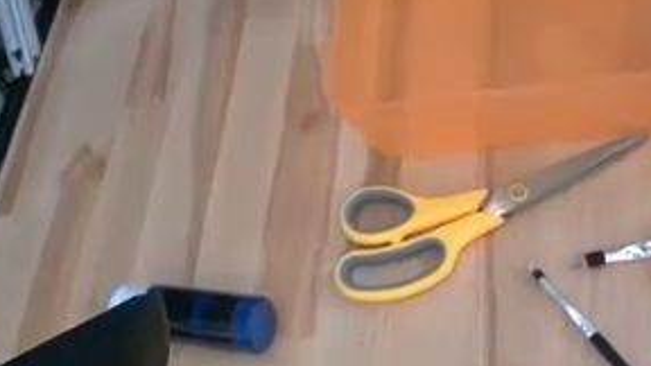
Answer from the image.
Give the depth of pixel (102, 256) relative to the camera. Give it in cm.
50.5 centimeters.

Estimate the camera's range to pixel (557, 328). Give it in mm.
383 millimeters.

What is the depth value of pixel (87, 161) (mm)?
552 millimeters.

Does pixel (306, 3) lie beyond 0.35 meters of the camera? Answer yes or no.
Yes.

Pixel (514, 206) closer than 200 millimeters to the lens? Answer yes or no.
No.

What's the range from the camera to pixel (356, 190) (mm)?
464 millimeters.

